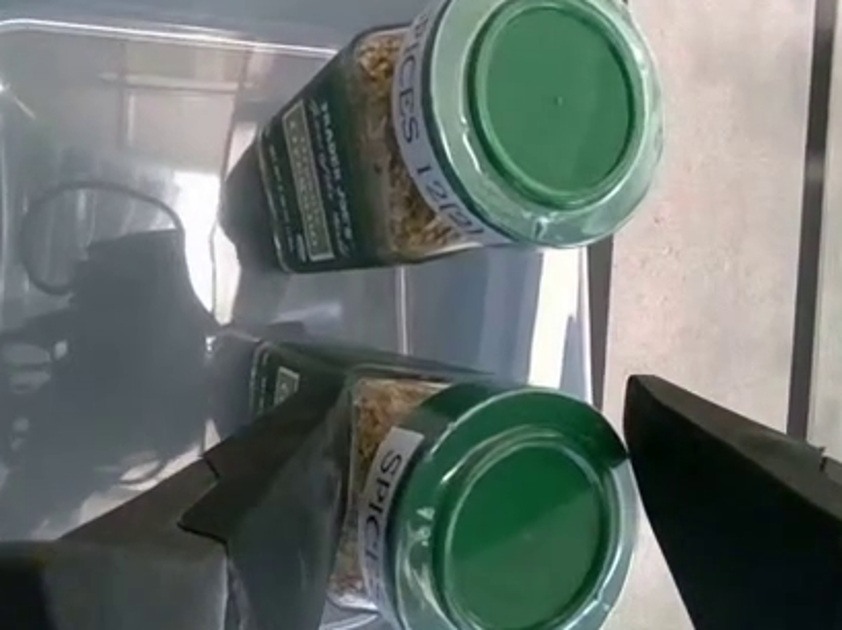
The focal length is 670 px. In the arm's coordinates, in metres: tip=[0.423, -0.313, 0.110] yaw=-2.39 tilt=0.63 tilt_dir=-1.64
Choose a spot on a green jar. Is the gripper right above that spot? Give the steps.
Green jar: pixel (474, 511)
Going straight down, the gripper lands at: (497, 407)
Error right in the image: about -0.013 m
Error up in the image: about -0.011 m
Image right, in the arm's axes = (cos(yaw), sin(yaw)) = (cos(-2.39), sin(-2.39)) = (-0.731, -0.683)
Image up, in the arm's axes = (-sin(yaw), cos(yaw)) = (0.683, -0.731)
Move = error right * image right + error up * image up = -0.013 * (-0.731, -0.683) + (-0.011) * (0.683, -0.731) = (0.002, 0.017) m
Goal = tip + move = (0.423, -0.313) + (0.002, 0.017) = (0.425, -0.296) m
Length of the move = sqrt(0.002^2 + 0.017^2) = 0.017 m
Lined up (within 0.02 m)? 0.017 < 0.02, so yes
